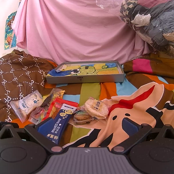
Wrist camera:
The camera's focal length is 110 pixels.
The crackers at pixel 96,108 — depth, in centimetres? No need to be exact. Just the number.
28
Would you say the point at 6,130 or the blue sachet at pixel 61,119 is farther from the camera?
blue sachet at pixel 61,119
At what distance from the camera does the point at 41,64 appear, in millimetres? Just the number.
534
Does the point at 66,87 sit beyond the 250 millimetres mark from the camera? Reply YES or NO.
YES
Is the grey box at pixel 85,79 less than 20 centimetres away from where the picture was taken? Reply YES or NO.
NO
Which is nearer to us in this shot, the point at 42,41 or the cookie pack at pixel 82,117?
cookie pack at pixel 82,117
